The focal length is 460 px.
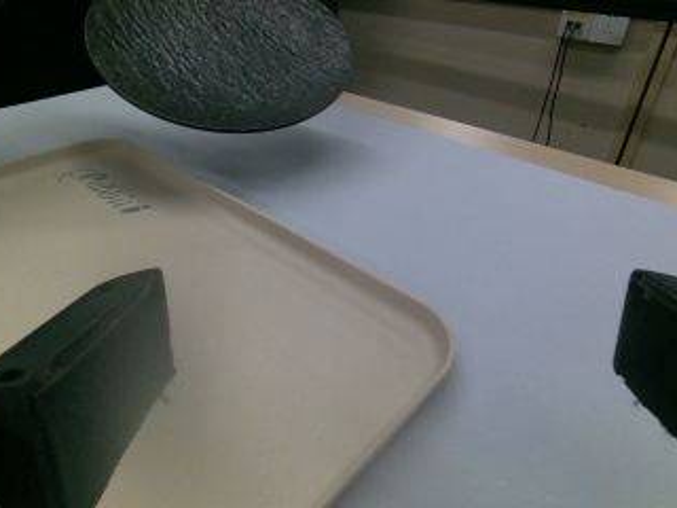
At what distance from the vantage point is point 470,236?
311mm

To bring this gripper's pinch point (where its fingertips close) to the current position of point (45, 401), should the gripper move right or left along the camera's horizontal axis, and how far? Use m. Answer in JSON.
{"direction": "left", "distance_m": 0.047}

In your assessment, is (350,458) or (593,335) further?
(593,335)

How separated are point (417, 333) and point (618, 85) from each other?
1376 millimetres

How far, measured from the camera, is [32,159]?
38.3 cm

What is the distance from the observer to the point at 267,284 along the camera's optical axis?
26.6 cm

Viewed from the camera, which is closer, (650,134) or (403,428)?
(403,428)

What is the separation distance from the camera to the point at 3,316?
247 millimetres

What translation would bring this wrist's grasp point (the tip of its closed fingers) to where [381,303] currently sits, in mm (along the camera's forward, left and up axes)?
(138, -12, -19)

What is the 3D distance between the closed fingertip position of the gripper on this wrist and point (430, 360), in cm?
12.0

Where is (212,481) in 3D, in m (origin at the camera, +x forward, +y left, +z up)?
(0.175, 0.048, -0.087)

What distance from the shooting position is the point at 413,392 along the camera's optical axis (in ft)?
0.674

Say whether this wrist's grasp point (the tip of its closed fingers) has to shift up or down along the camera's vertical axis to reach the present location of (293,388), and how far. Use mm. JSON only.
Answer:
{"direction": "down", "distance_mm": 52}

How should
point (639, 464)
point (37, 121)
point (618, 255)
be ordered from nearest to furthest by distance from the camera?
point (639, 464)
point (618, 255)
point (37, 121)

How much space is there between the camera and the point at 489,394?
208mm

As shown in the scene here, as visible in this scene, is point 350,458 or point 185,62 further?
point 185,62

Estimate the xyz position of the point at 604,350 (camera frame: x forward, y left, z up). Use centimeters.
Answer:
(22.8, -13.5, -4.9)

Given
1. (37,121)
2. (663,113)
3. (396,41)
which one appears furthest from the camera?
(396,41)

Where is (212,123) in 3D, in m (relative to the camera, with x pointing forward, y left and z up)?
(0.336, 0.091, 0.095)

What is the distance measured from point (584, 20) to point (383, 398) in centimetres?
141.6

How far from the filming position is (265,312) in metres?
0.248

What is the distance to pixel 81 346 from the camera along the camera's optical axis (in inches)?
2.51

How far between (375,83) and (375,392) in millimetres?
1693

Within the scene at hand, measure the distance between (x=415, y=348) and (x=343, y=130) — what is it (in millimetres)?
297

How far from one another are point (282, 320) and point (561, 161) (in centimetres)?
36.4

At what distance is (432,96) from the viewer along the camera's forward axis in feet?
5.318

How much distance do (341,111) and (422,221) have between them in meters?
0.237
